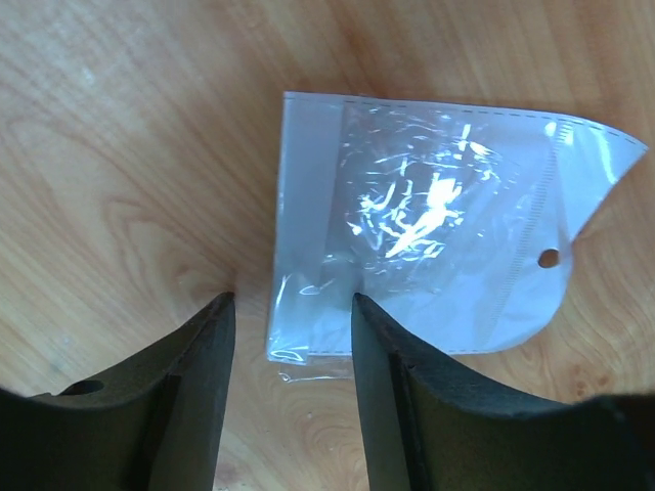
Need the farther of point (510,336) and point (571,386) from the camera.
=> Point (571,386)
Is it point (433,338) or point (301,213) that's farther from the camera?
=> Point (433,338)
What's the distance to point (605,345) from the camera position?
=> 19.9 centimeters
am i right that point (182,204) is further from camera than point (135,374)
(Y/N)
=> Y
Based on this photo, what's the distance between point (135,374) and point (605,345)?
=> 19.7 centimeters
